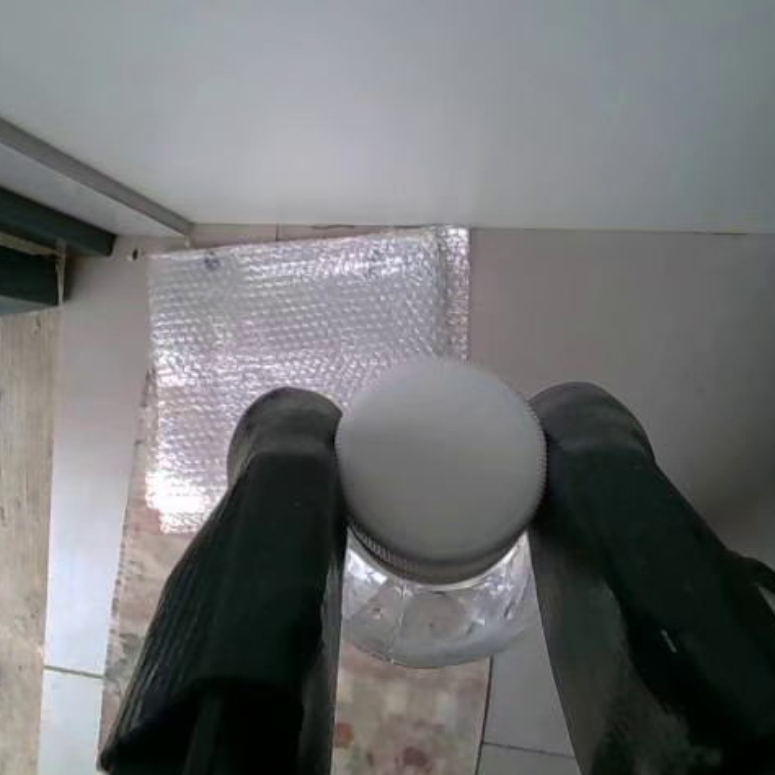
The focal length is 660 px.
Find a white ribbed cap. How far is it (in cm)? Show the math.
Location: (439, 444)
Edges: (421, 361), (468, 576)
Size in the image = √((468 − 421)² + (576 − 361)²) = 220 px
Physical size ≈ 2.8 cm
Distance from the camera = focal length × physical size ÷ size in the image = 660 × 2.8 ÷ 220 = 8.4 cm
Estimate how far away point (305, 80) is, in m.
0.333
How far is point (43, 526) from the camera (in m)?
0.800
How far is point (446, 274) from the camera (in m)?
0.626
